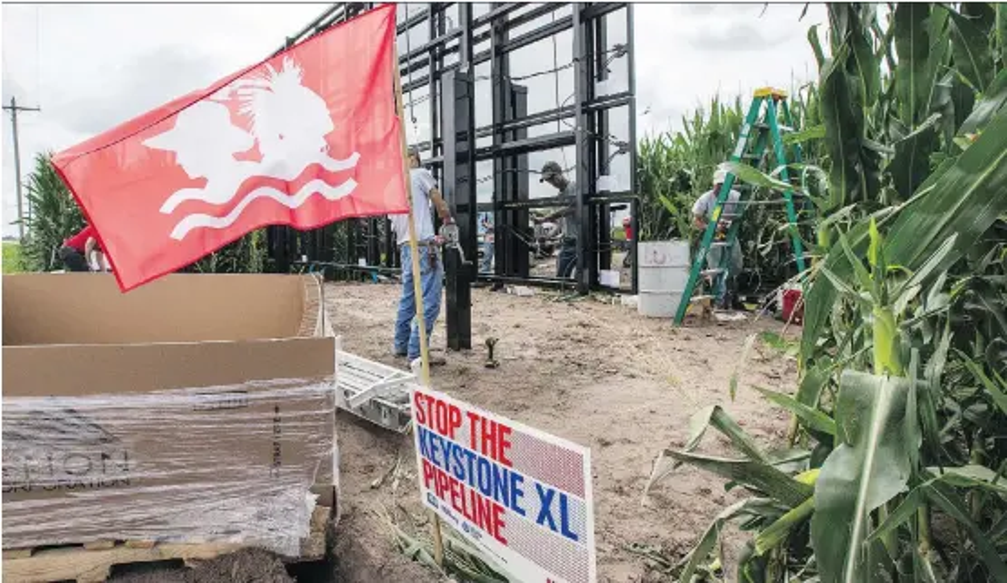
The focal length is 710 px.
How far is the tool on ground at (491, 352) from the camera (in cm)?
526.2
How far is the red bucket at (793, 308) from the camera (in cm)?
623.0
